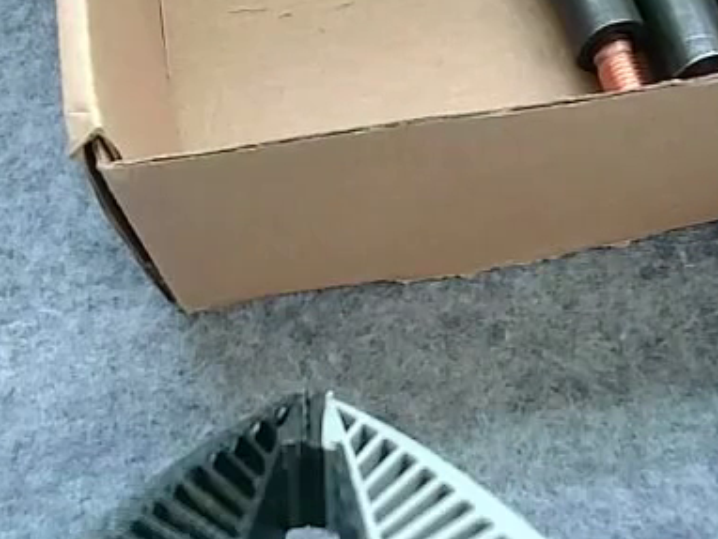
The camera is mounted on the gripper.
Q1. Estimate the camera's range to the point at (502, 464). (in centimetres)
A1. 16.7 cm.

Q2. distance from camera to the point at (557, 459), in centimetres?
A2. 16.7 cm.

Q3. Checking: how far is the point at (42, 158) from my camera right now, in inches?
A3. 8.1 in.

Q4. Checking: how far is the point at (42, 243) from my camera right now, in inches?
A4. 7.7 in.

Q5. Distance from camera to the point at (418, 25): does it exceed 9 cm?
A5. Yes.

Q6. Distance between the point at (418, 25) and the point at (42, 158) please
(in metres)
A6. 0.098 m.

